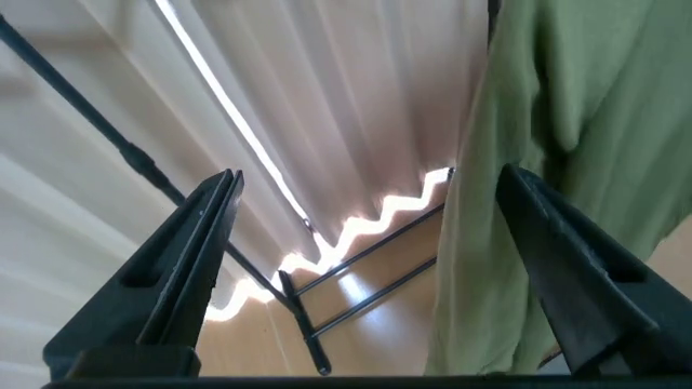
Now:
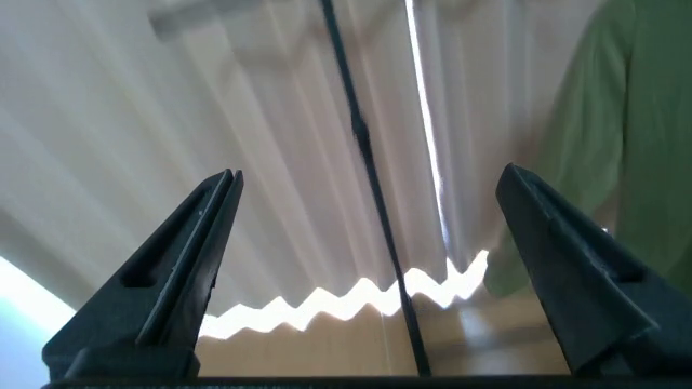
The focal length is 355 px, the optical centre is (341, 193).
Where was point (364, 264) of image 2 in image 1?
[235, 269]
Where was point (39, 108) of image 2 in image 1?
out of view
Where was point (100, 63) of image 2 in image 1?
out of view
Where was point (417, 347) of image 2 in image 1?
[308, 334]
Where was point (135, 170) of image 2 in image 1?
out of view
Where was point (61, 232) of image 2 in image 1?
out of view
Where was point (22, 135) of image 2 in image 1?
out of view
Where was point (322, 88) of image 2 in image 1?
hidden
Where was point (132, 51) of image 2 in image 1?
out of view
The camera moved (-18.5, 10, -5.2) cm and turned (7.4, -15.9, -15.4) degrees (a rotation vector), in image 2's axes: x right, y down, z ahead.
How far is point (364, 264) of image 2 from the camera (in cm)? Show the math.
In image 1: (235, 269)
Lens distortion: small
Without the rotation = (235, 269) rotated by (-7.4, 15.9, 15.4) degrees = (312, 295)
Shift in x = 312 - 364 = -52 px
Pixels from centre = 312 - 341 = -29 px
Depth = (focal length * move right - pixels from centre * move ahead) / shift = (355 * (-18.5) - (-29) * (-5.2)) / (-52) = (-6567.5 - 150.8) / (-52) = -6718.3 / (-52) = 129.2 cm
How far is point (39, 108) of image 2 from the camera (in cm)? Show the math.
In image 1: out of view, so can't triangulate
Estimated depth: about 84.3 cm
